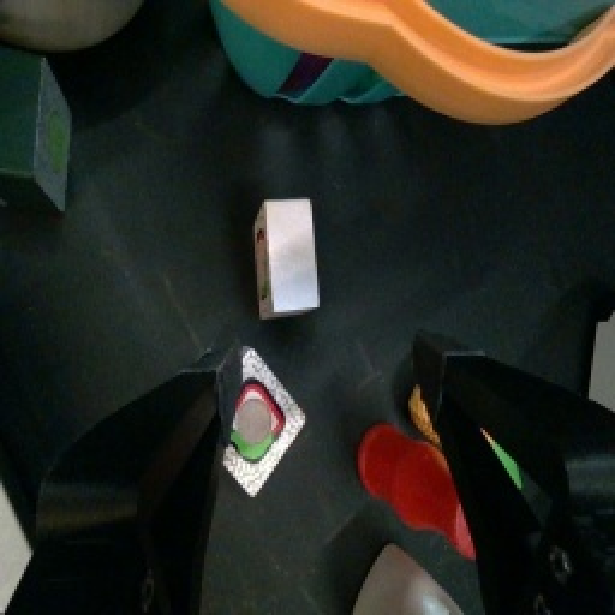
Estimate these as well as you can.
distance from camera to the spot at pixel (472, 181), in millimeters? The spot at pixel (472, 181) sits about 218 millimeters away.
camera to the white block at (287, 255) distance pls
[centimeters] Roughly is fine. Looks like 15 centimeters.
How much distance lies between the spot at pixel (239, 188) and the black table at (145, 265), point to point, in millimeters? My estimate is 50 millimeters.
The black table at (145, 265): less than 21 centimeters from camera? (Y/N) Y
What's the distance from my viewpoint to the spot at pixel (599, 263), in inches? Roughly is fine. It's roughly 10 inches from the lens.
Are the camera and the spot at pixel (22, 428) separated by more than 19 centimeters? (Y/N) N
